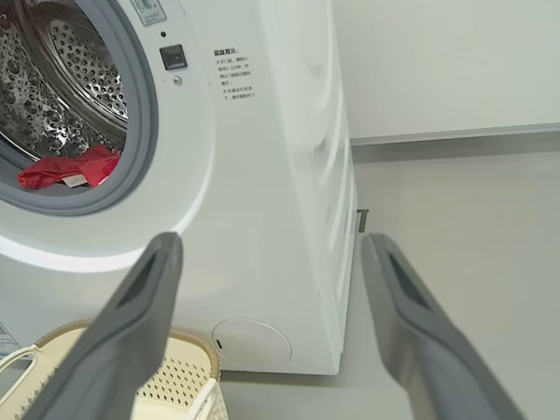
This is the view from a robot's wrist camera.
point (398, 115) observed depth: 1037 mm
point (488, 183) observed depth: 989 mm
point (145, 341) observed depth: 84 mm
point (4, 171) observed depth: 561 mm
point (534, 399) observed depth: 566 mm
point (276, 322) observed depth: 573 mm
